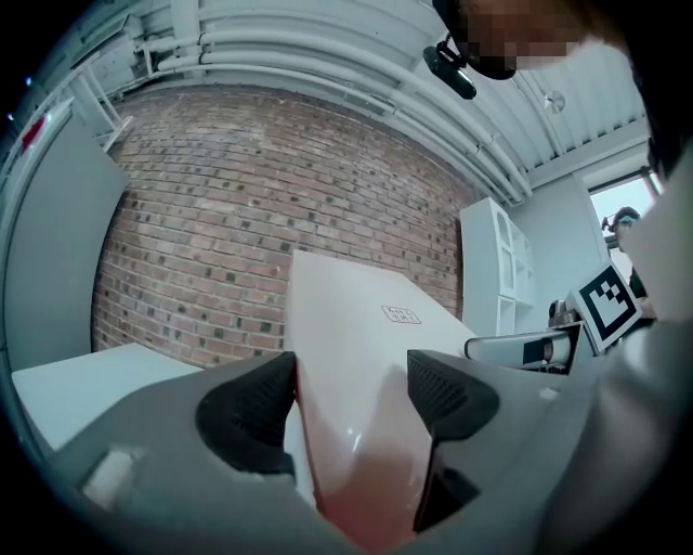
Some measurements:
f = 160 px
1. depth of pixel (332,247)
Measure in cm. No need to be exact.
Approx. 75 cm.
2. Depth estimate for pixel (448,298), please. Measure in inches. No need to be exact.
Approx. 38 in.
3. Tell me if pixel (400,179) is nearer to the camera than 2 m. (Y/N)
Y.
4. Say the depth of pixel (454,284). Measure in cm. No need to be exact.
Approx. 101 cm.
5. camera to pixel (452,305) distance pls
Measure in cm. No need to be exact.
Approx. 98 cm.
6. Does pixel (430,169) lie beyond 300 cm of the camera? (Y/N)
N.
